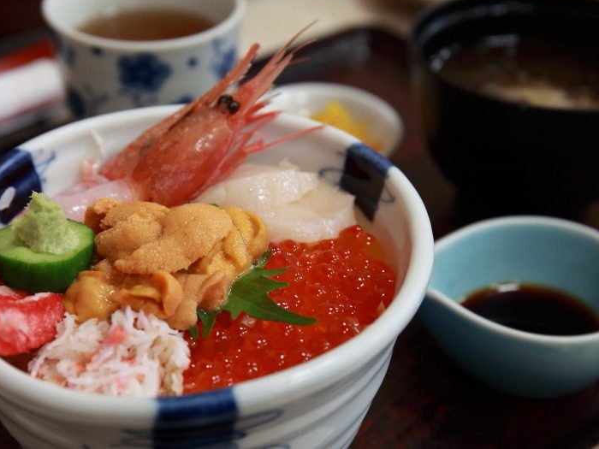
1. What's the z-distance of the white scallop slice near (x=287, y=201) from the camera? Give it in m.
0.319
